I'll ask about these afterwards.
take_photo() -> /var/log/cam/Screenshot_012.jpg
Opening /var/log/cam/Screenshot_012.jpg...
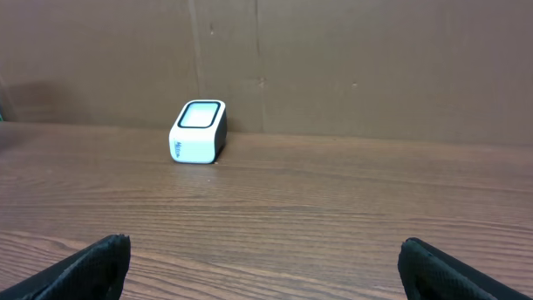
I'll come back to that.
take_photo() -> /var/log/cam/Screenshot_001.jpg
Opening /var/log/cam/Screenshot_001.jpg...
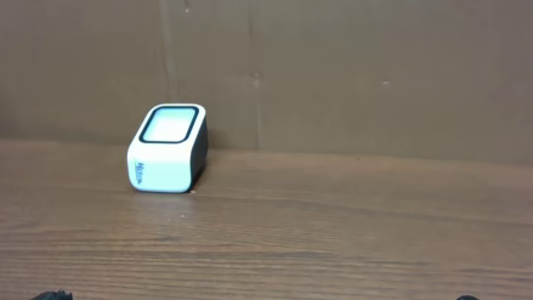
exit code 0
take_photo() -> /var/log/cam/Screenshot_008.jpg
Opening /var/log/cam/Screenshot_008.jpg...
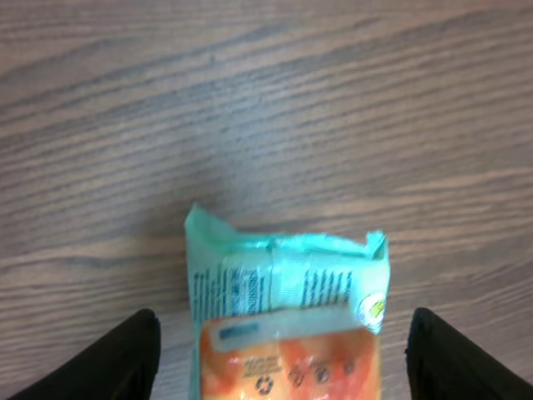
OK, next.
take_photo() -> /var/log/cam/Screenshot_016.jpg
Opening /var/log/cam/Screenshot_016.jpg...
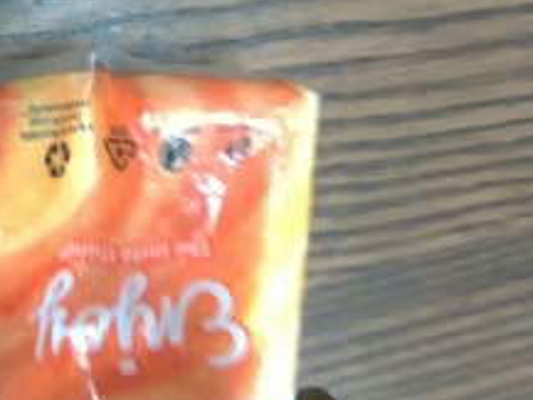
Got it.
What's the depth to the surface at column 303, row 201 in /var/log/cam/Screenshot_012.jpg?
414 millimeters
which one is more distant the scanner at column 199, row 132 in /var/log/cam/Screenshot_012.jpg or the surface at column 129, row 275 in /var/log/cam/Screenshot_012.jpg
The scanner at column 199, row 132 in /var/log/cam/Screenshot_012.jpg
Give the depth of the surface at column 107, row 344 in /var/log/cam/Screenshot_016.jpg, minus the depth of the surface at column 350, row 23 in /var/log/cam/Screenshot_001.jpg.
-448 millimeters
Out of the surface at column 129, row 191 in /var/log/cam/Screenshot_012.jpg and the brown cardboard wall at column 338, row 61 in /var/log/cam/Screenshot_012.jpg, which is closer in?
The surface at column 129, row 191 in /var/log/cam/Screenshot_012.jpg
